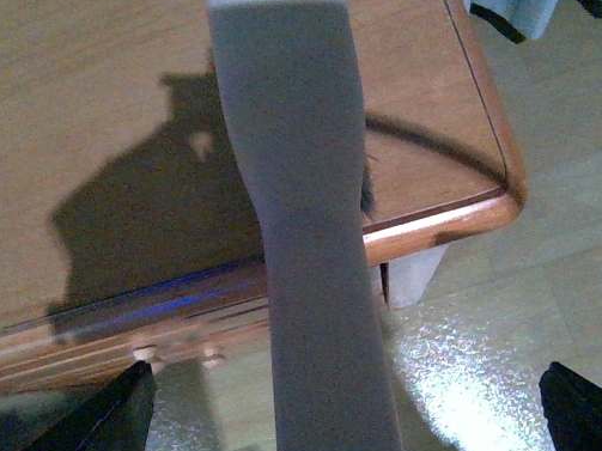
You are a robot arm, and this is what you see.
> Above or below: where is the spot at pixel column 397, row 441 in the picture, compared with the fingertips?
below
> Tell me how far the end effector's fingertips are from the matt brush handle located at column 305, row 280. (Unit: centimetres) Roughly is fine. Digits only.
2
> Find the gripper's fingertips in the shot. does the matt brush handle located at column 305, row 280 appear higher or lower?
higher
